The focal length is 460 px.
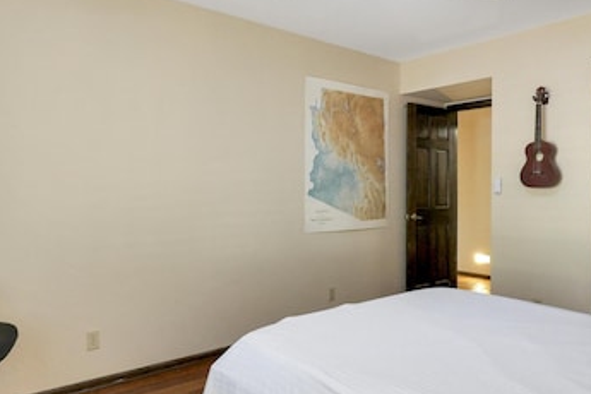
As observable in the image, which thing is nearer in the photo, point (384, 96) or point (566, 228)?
point (566, 228)

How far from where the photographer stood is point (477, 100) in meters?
4.74

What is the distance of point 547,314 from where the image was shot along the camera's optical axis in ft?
6.78

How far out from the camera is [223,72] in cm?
330

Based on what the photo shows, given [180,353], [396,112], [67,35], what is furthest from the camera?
[396,112]

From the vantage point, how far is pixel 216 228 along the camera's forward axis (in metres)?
3.27

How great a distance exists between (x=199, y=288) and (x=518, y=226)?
8.36ft

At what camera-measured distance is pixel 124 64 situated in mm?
2846

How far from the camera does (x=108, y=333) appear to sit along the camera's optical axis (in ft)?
9.24

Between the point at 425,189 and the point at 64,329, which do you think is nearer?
the point at 64,329

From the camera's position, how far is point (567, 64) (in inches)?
134

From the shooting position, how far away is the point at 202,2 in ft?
10.1

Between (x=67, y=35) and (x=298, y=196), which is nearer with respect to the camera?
(x=67, y=35)

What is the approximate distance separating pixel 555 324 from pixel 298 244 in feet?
6.99

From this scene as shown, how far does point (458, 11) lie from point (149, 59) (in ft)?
7.07

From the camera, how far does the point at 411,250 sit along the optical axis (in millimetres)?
4511

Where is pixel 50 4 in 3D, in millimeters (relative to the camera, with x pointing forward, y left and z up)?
(2577, 1379, 1091)

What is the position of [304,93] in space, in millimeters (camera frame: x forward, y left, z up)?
(3756, -74, 858)

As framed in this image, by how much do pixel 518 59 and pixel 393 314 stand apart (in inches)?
106

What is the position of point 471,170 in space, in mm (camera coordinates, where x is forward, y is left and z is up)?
(6174, -2388, 368)

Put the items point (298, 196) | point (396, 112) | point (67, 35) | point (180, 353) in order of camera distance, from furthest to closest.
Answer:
point (396, 112) → point (298, 196) → point (180, 353) → point (67, 35)

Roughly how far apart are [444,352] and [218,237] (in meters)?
2.02

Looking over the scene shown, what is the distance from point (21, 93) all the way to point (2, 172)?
439 mm
